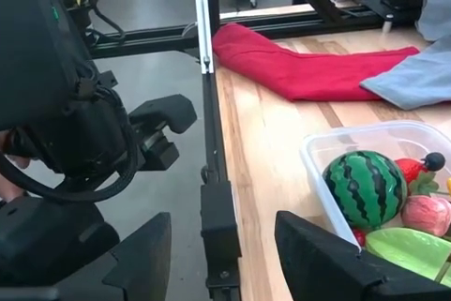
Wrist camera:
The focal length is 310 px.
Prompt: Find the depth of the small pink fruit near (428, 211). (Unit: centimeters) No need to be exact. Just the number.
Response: 21

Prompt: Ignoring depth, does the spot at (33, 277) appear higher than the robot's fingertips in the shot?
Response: No.

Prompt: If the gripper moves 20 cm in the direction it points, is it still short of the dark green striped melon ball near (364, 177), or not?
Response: No.

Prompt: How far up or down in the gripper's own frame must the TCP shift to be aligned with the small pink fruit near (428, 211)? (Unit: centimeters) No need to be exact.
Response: down by 4

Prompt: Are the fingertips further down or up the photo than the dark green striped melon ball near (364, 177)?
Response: Down.

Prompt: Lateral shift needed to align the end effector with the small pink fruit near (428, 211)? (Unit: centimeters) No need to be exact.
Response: right by 15

